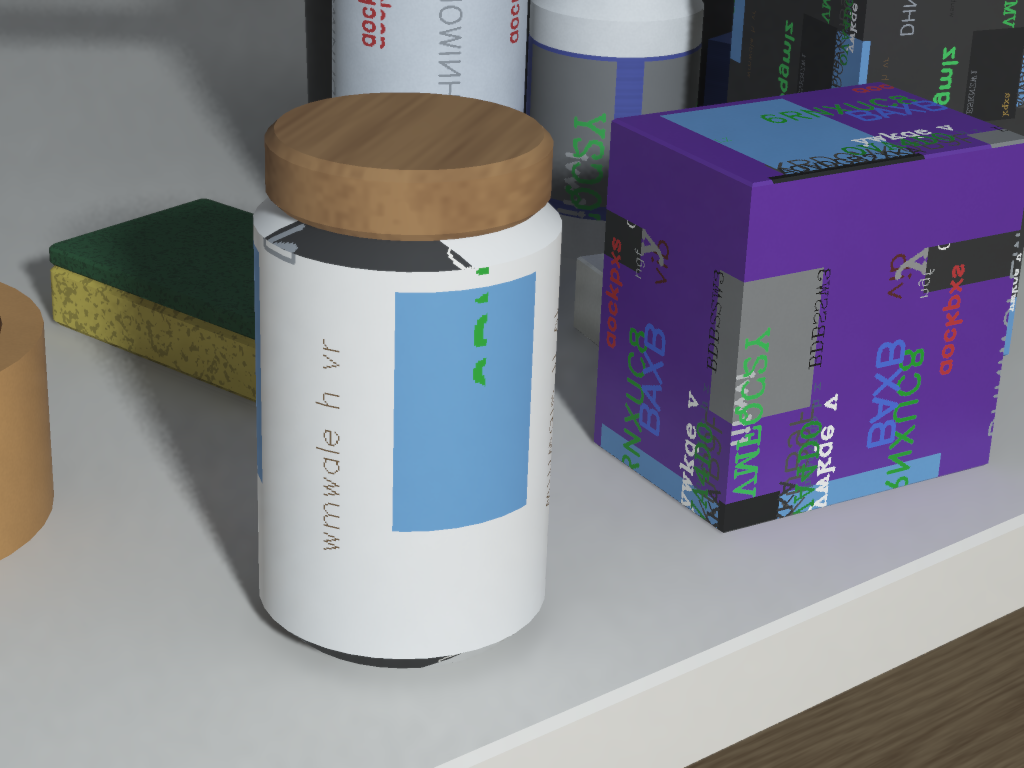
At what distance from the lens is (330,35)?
0.78 metres

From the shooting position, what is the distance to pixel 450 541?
448 mm

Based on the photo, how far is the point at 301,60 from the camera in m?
0.94

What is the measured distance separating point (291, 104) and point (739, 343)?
409mm

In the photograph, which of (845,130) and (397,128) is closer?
(397,128)

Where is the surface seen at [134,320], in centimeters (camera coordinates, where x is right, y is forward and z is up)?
(-11.1, 61.6, 1.9)

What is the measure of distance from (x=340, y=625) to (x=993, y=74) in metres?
0.27

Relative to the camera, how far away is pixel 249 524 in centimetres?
52.6

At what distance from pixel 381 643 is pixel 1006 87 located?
0.27 meters

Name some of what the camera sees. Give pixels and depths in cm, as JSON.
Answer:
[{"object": "jar", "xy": [405, 374], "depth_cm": 43.0}]

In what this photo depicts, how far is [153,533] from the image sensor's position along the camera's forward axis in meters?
0.52

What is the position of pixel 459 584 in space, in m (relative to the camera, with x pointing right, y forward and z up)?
(-0.011, 0.453, -0.043)

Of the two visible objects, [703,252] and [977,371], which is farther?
[977,371]

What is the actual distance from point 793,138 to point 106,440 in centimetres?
20.1

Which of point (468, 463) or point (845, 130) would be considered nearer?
point (468, 463)

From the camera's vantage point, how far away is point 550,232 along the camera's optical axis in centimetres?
44.3

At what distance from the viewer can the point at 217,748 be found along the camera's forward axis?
43.4cm

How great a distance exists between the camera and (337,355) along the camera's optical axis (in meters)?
0.43
